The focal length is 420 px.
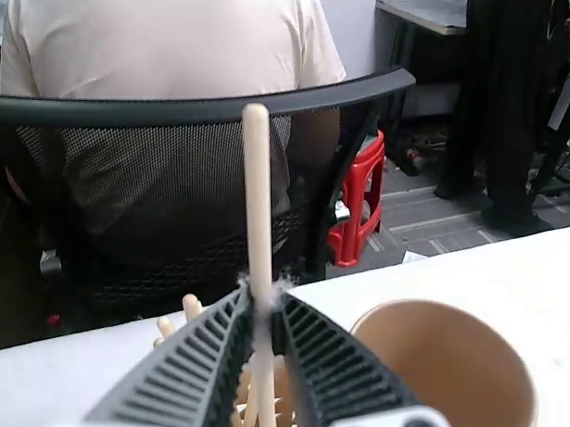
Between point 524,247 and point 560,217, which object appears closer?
point 524,247

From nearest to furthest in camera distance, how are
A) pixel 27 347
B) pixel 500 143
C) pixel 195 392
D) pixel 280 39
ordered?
pixel 195 392, pixel 27 347, pixel 280 39, pixel 500 143

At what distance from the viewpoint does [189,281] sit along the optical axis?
0.645m

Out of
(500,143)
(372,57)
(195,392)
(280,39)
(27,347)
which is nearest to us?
(195,392)

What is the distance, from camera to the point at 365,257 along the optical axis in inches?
63.69

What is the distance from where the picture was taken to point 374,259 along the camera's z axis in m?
1.607

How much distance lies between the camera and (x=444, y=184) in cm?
192.3

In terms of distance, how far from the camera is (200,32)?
53.3 cm

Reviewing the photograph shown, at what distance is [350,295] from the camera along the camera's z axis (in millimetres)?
437

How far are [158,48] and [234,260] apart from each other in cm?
31.7

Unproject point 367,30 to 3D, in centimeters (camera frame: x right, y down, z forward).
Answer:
(41.3, -91.8, 211.0)

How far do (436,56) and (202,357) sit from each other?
96.22 inches

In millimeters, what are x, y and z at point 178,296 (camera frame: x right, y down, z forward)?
(-167, 131, 655)

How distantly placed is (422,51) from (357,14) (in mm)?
408

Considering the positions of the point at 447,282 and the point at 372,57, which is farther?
the point at 372,57

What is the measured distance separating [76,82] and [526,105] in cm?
142.8

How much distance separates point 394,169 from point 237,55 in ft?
5.588

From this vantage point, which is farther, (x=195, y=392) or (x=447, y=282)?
(x=447, y=282)

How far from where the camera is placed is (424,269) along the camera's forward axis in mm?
460

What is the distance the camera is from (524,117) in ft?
4.779

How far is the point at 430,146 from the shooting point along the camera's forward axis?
2.270 meters

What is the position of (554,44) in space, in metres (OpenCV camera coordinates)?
(0.839, -0.524, 1.307)

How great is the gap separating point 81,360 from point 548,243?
0.512 metres
